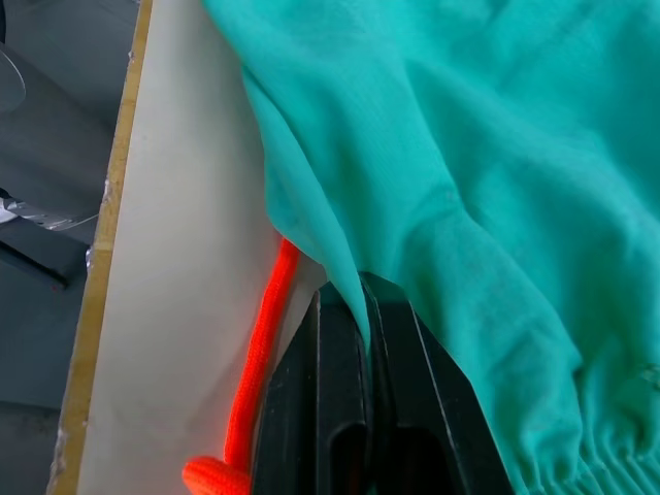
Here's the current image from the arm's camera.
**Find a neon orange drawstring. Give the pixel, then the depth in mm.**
(x=263, y=341), 96 mm

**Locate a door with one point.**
not found

